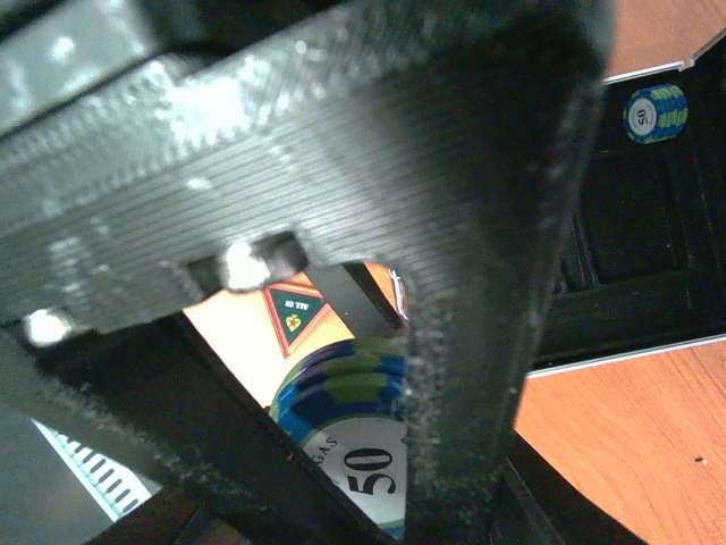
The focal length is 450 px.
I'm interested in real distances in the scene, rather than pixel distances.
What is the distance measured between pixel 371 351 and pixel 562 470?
353 millimetres

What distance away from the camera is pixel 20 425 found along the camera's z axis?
15.05 inches

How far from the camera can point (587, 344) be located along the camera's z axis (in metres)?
0.336

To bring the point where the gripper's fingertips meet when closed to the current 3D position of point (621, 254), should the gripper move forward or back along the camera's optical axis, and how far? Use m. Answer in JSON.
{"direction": "forward", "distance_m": 0.249}

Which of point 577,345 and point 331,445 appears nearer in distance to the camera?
point 331,445

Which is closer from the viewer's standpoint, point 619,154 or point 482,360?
point 482,360

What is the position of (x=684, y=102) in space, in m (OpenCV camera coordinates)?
(0.228, -0.120, 0.312)

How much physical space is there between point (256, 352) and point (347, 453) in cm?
31.1

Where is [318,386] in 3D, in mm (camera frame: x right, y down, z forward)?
(-8, 20, 76)

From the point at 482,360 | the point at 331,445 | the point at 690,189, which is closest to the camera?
the point at 482,360

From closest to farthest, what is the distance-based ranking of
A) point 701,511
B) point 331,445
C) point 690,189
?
1. point 331,445
2. point 690,189
3. point 701,511

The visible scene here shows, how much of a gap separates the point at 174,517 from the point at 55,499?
437mm

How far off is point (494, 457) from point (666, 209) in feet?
1.224

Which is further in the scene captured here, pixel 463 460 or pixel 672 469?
pixel 672 469

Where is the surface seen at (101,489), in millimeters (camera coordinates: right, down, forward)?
(-226, 188, 379)

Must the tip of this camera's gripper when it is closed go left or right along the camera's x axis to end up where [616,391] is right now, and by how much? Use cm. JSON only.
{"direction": "right", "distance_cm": 20.3}

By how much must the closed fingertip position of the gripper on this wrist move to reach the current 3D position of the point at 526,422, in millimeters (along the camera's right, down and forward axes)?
(132, 89, 265)

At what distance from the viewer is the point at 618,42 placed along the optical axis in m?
0.356

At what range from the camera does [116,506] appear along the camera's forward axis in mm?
378

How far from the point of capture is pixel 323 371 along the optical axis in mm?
78

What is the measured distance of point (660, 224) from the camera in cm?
34.2

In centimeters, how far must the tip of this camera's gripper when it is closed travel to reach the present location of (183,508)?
4.5

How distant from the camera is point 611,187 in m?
0.345

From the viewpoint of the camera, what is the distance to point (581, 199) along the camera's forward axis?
0.347 meters

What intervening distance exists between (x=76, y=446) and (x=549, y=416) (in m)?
0.400

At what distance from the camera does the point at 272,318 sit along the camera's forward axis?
0.368 m

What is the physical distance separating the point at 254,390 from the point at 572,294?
0.878 ft
